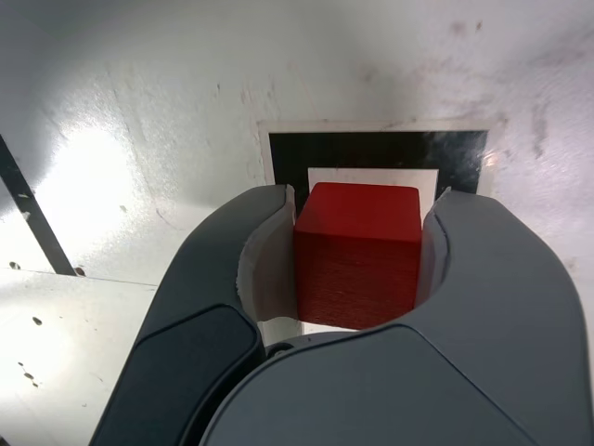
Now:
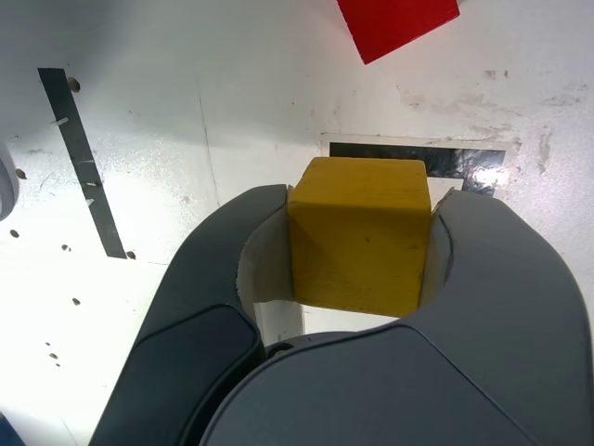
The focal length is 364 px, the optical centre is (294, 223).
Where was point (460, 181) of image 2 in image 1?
[434, 172]
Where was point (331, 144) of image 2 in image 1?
[270, 135]
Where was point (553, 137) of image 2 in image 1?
[550, 109]
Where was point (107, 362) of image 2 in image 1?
[80, 383]
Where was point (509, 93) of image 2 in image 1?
[485, 53]
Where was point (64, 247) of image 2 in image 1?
[12, 265]
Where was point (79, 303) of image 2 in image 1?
[40, 323]
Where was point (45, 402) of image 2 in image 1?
[31, 421]
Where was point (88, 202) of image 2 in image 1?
[24, 215]
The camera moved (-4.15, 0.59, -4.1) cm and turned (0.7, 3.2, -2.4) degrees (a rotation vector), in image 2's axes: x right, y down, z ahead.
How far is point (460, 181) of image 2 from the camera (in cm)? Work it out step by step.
In image 1: (434, 172)
Lens distortion: small
With the camera's turn undone = (434, 172) rotated by (-0.7, -3.2, 2.4) degrees = (413, 183)
Shift in x = 413 - 460 = -47 px
Pixels from centre = 413 - 294 = 119 px
Depth = (focal length × move right - pixels from centre × move ahead) / shift = (364 × (-4.15) - 119 × (-4.1)) / (-47) = (-1510.6 - (-487.9)) / (-47) = -1022.7 / (-47) = 21.8 cm
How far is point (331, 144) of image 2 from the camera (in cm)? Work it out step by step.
In image 1: (270, 135)
Lens distortion: small
With the camera's turn undone = (270, 135) rotated by (-0.7, -3.2, 2.4) degrees = (253, 138)
Shift in x = 253 - 331 = -78 px
Pixels from centre = 253 - 294 = -41 px
Depth = (focal length × move right - pixels from centre × move ahead) / shift = (364 × (-4.15) - (-41) × (-4.1)) / (-78) = (-1510.6 - 168.1) / (-78) = -1678.7 / (-78) = 21.5 cm
